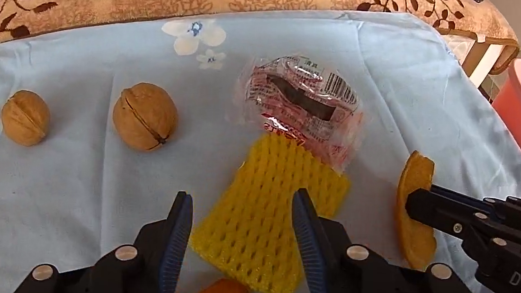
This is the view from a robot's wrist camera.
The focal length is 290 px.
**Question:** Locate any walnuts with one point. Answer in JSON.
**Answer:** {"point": [145, 117]}

